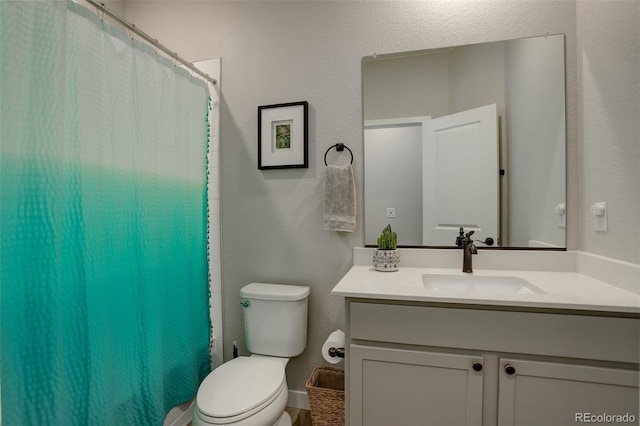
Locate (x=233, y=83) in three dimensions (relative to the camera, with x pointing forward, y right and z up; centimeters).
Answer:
(200, -55, 82)

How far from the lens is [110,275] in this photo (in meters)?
1.24

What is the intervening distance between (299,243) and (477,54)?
1.39 metres

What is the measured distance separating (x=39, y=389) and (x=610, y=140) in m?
2.27

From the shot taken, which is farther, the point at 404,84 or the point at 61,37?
the point at 404,84

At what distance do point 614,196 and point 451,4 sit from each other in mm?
1204

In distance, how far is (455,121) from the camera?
5.43 feet

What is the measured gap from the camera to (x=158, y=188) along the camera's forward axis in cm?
148

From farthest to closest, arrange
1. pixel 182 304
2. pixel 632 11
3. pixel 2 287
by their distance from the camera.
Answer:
pixel 182 304 > pixel 632 11 > pixel 2 287

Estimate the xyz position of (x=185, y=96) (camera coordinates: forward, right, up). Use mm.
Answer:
(1707, -726, 629)

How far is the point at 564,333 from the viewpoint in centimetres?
108

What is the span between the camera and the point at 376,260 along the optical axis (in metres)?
1.62

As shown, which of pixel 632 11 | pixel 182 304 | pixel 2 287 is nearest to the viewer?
pixel 2 287

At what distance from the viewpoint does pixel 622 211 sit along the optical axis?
4.00 ft

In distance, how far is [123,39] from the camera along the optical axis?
130 cm

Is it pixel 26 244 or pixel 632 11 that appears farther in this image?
pixel 632 11

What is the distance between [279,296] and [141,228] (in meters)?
0.76

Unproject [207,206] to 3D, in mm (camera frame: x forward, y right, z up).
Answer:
(1932, -687, 40)

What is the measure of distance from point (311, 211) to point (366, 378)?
939mm

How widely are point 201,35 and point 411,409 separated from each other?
7.77 feet

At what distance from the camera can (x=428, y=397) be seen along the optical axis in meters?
1.19

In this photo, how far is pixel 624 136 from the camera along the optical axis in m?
1.22

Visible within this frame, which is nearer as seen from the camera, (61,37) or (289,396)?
(61,37)
